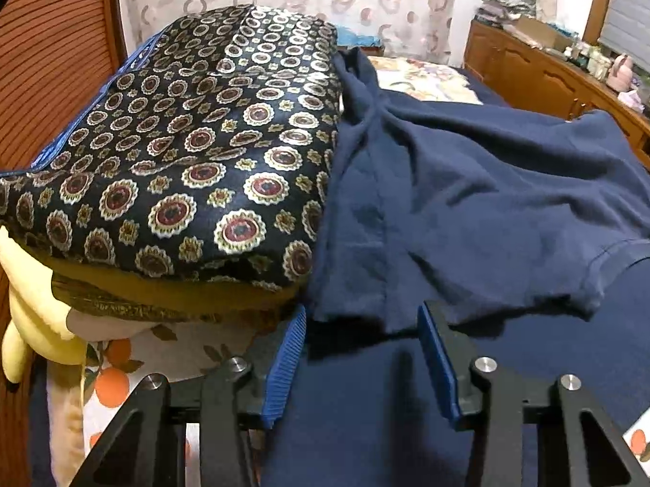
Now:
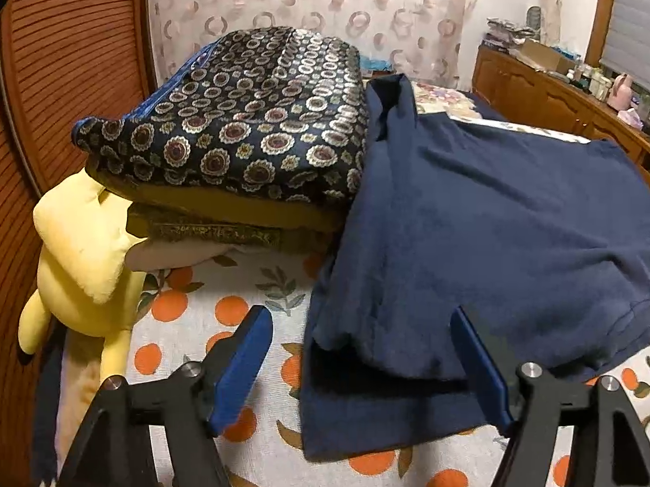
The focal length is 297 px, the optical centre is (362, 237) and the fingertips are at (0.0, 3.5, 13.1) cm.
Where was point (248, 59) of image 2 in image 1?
[191, 51]
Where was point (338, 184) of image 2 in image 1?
[270, 272]
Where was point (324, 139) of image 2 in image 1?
[247, 195]
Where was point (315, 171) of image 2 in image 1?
[230, 257]
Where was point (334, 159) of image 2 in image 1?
[260, 235]
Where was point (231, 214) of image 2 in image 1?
[144, 299]
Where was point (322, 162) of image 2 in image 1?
[239, 245]
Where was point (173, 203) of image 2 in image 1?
[85, 279]
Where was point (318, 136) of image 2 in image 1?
[238, 190]
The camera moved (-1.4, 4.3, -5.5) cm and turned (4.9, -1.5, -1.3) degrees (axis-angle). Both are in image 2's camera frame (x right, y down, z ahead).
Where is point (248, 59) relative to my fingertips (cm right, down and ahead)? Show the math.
In image 1: (191, 51)
Lens distortion: too large to triangulate
Depth ≈ 23.7 cm
Right of the camera ≈ -11.2 cm
Down from the camera ≈ -17.5 cm
Offset = (right, down, depth) − fingertips = (-11.2, -17.5, 23.7) − (0.0, 3.5, 13.1) = (-11.2, -21.0, 10.6) cm
Is that point where the fingertips would close? no
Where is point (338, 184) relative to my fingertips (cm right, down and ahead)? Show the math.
In image 1: (270, 272)
Lens distortion: small
Without the rotation = (270, 272) rotated by (-4.9, 1.5, 1.3) degrees = (276, 296)
Parallax in y = 296 − 184 = 112 px
Pixels from centre = 296 − 237 = 59 px
Depth = (focal length × move down − pixels from centre × move ahead) / parallax = (297 × 4.3 − 59 × (-5.5)) / 112 = (1277.1 − (-324.5)) / 112 = 1601.6 / 112 = 14.3 cm
Right of the camera = (x − centre x) × depth / focal length = (338 − 362) × 14.3 / 297 = -1.2 cm
Down from the camera = (y − centre y) × depth / focal length = (184 − 237) × 14.3 / 297 = -2.6 cm
Offset = (right, down, depth) − fingertips = (-1.2, -2.6, 14.3) − (0.0, 3.5, 13.1) = (-1.2, -6.1, 1.2) cm
Is that point where the fingertips would close? no
